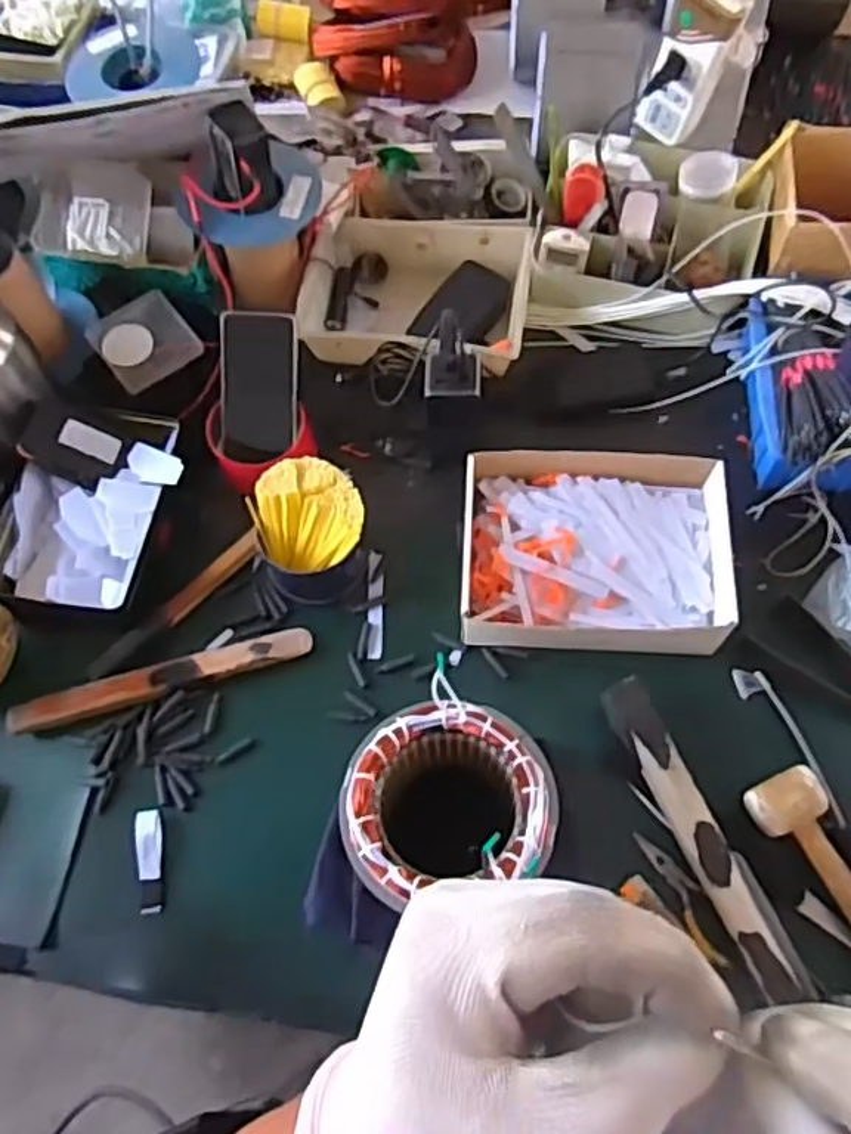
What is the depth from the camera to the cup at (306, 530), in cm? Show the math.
Edge pixels: (307, 456), (307, 605)
True size across the line of sight: about 14.3 cm
Size in pixels = 605 - 456 = 149 px
Focal length: about 860 px
Distance = focal length * true size / size in pixels = 860 * 14.3 / 149 = 82.5 cm
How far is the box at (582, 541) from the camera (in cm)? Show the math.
Edge pixels: (461, 553), (733, 553)
True size across the line of sight: about 26.1 cm
Size in pixels = 733 - 461 = 272 px
Distance = focal length * true size / size in pixels = 860 * 26.1 / 272 = 82.5 cm
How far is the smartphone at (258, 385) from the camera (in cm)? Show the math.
Edge pixels: (258, 312), (258, 461)
True size across the line of sight: about 15.1 cm
Size in pixels = 461 - 312 = 149 px
Distance = focal length * true size / size in pixels = 860 * 15.1 / 149 = 87.2 cm
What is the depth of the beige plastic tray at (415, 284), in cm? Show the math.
Edge pixels: (300, 287), (528, 302)
True size across the line of sight: about 25.7 cm
Size in pixels = sqrt((528 - 300)^2 + (302 - 287)^2) = 228 px
Distance = focal length * true size / size in pixels = 860 * 25.7 / 228 = 96.9 cm
